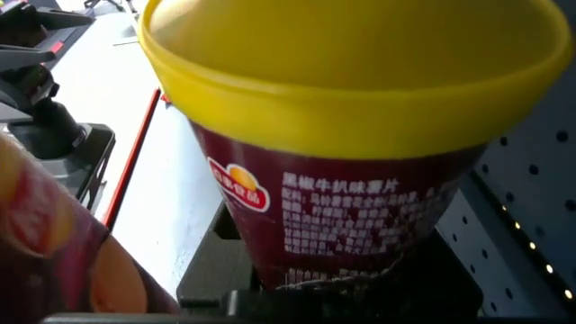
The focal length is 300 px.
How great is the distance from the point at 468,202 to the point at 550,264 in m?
0.057

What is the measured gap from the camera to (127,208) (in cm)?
28.1

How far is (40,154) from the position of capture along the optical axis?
474 mm

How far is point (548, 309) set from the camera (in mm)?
159

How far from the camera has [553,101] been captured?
5.67 inches

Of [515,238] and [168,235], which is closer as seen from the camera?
[515,238]

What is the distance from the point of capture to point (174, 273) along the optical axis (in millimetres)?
236

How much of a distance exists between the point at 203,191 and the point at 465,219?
224 mm

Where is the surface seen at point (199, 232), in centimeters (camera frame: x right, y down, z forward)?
(-7.8, 6.3, 25.9)

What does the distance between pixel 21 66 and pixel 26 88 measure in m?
0.074

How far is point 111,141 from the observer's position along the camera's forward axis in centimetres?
54.2

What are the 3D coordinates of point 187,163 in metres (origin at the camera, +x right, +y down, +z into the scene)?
(-0.108, 0.002, 0.318)

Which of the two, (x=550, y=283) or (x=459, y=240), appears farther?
(x=459, y=240)

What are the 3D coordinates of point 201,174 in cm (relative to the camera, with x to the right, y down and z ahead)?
(-9.0, 1.4, 30.7)

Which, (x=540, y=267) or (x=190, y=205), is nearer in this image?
(x=540, y=267)

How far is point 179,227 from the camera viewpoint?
0.264m

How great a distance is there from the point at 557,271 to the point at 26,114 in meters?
0.600

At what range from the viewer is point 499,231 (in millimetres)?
183

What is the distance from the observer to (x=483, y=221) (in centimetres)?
19.3

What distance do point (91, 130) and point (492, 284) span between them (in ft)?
1.991

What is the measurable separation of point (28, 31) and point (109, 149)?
8.15 inches
